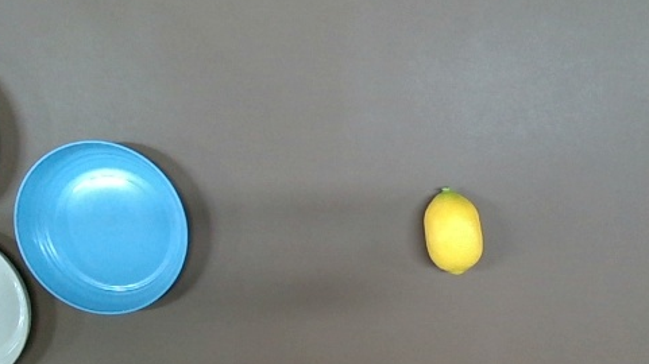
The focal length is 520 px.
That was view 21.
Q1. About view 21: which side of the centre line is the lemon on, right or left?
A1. Right.

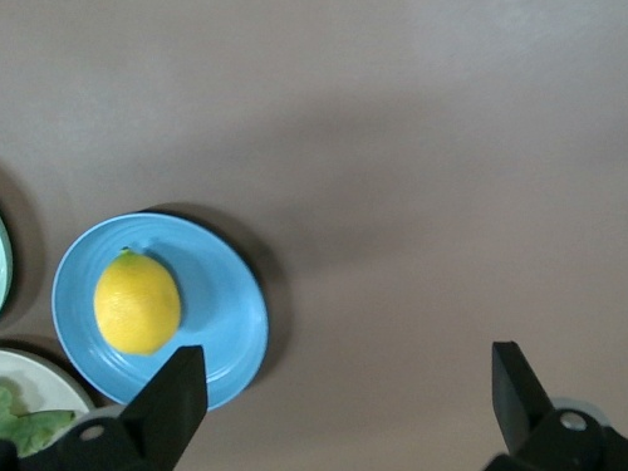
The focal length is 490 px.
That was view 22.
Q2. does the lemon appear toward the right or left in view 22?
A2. Left.

